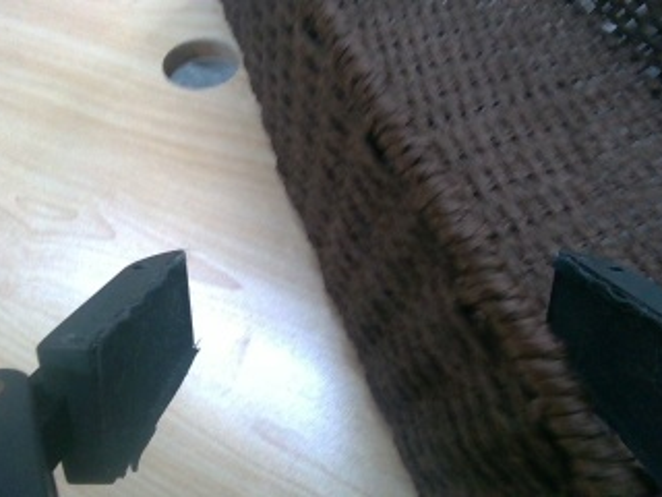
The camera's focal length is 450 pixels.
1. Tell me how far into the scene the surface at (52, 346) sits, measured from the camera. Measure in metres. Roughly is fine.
0.06 m or so.
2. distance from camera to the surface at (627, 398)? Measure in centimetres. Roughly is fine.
Somewhere near 7 cm.
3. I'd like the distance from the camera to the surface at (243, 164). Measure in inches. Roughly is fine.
Depth: 10 in.
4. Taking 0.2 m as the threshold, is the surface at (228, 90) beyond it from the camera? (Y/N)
Y.
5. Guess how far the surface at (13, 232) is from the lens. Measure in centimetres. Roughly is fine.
Looks like 23 cm.
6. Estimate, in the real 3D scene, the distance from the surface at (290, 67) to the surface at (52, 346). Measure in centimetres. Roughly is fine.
14 cm or so.
